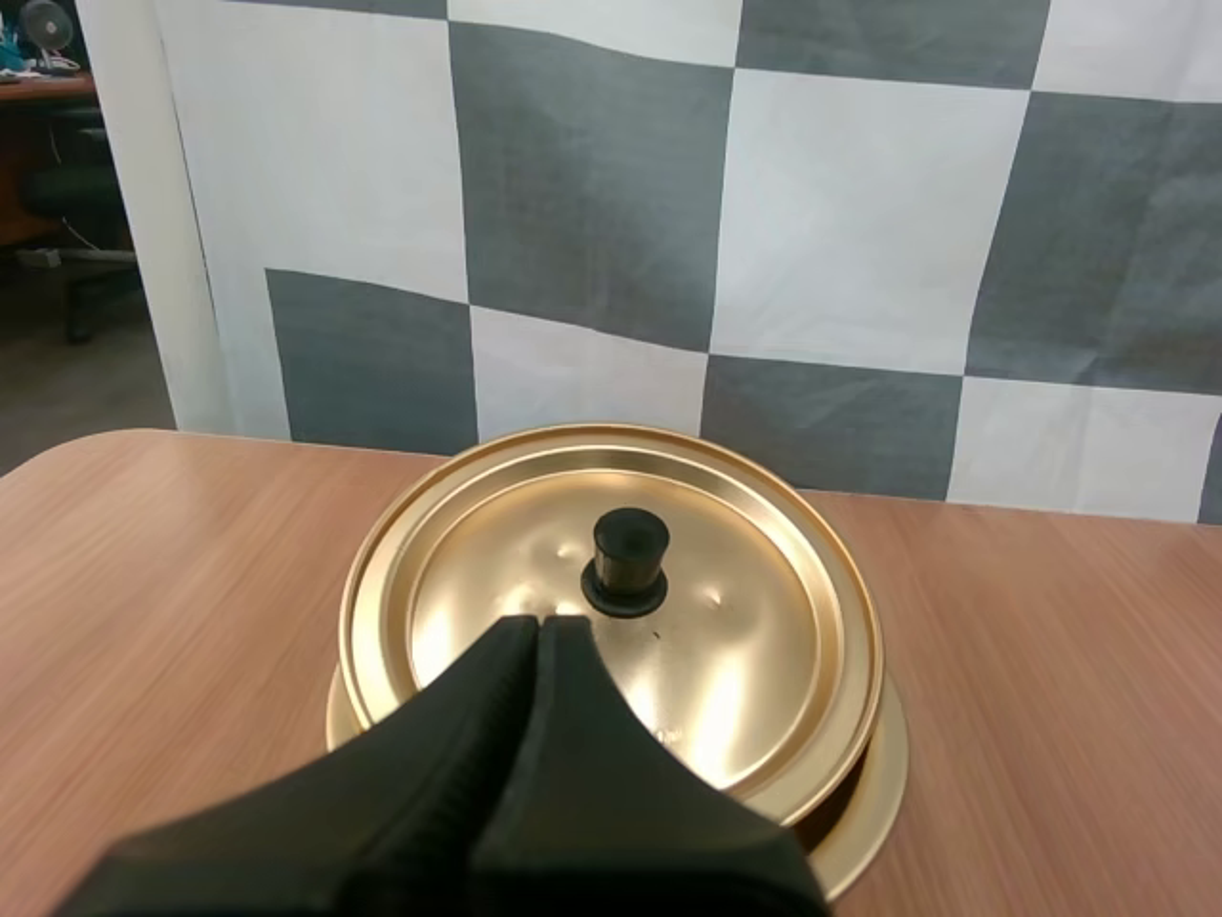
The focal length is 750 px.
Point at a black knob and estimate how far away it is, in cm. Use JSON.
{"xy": [621, 581], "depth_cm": 22.2}
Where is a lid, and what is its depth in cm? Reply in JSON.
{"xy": [722, 597], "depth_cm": 24.1}
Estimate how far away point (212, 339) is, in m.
0.537
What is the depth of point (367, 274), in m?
0.488
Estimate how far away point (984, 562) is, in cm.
40.4
